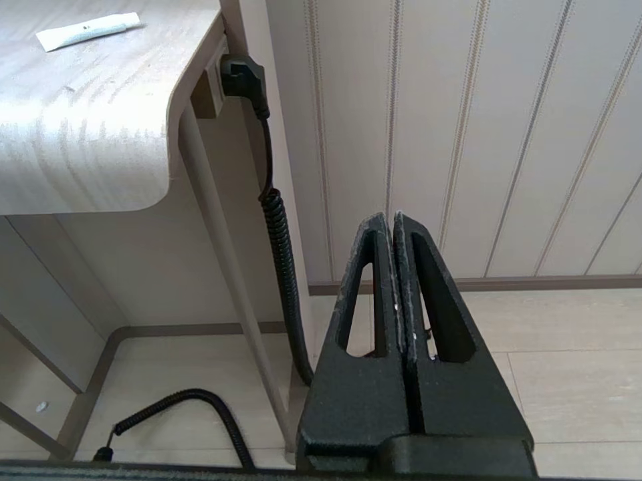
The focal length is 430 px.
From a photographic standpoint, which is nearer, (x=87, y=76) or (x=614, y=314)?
(x=87, y=76)

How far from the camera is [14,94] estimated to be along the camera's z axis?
0.304 m

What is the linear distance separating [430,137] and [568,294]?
63.9 centimetres

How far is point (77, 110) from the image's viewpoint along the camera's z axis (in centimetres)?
29.6

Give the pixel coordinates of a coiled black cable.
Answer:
[278,248]

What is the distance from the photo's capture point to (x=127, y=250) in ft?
3.009

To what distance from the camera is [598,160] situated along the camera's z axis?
0.809 metres

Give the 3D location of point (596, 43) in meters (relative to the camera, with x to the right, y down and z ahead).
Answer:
(0.436, -0.312, 0.640)

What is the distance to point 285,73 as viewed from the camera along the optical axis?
0.710 metres

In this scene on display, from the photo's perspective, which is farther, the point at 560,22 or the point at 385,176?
the point at 385,176

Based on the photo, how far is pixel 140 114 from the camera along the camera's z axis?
11.46 inches

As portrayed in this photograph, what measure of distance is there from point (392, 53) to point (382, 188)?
0.289 meters

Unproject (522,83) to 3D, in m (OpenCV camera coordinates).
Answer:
(0.342, -0.267, 0.699)

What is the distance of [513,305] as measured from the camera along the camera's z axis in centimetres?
108.8

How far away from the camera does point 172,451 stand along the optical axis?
94.8 cm

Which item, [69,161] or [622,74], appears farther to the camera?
[622,74]

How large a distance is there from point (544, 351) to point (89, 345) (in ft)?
3.559

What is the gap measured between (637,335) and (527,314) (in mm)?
262
